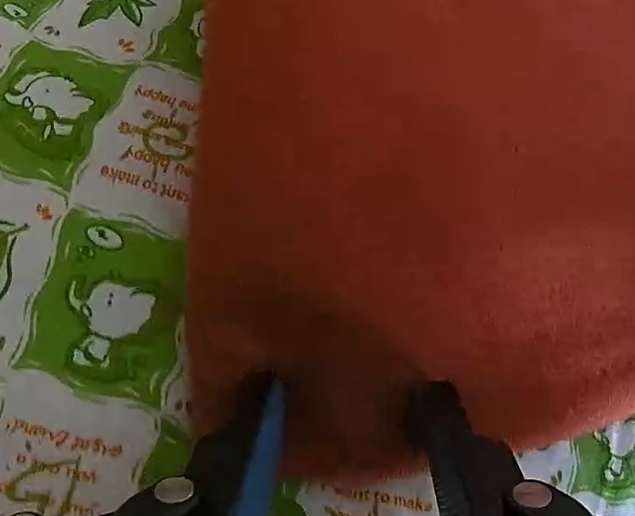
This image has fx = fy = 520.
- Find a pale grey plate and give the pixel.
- no pale grey plate in this image
- For this image, is the green-and-white cartoon quilt at (26, 217) less than 5.8cm away from the camera?
- no
- rust-orange fleece garment visible?
- yes
